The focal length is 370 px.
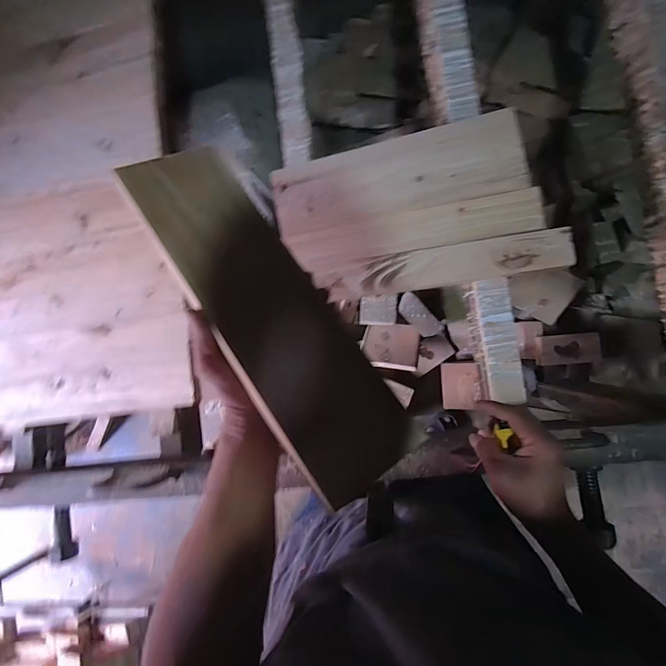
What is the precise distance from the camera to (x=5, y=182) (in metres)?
0.738

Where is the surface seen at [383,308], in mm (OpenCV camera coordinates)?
(170, -84, 1256)

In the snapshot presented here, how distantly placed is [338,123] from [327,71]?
147 millimetres

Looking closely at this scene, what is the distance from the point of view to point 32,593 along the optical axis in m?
1.319

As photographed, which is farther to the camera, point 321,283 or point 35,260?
point 35,260

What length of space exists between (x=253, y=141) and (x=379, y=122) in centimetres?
40.9

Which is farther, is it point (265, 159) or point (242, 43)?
point (242, 43)

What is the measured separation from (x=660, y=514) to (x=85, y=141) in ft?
6.013

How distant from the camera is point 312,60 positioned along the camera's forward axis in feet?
3.788

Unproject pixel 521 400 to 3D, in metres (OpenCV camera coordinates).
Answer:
(0.313, 0.112, 0.617)

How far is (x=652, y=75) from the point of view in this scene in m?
0.639

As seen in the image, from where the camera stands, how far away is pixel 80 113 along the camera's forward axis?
72.5 centimetres

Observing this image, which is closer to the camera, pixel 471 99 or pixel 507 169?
pixel 507 169

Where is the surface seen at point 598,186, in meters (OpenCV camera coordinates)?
(0.790, -0.435, 1.105)

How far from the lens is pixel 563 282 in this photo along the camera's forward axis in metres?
1.037

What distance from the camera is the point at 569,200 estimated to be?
1181 mm

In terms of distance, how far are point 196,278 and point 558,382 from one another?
123.3 cm

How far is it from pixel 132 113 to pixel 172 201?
1.509 feet

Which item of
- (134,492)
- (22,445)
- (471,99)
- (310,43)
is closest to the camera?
(134,492)

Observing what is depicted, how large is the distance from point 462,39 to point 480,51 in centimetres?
68.4

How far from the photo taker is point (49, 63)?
0.723 meters

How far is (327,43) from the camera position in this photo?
1128mm

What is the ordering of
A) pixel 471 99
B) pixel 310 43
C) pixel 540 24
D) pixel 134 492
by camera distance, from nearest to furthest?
pixel 134 492
pixel 471 99
pixel 540 24
pixel 310 43
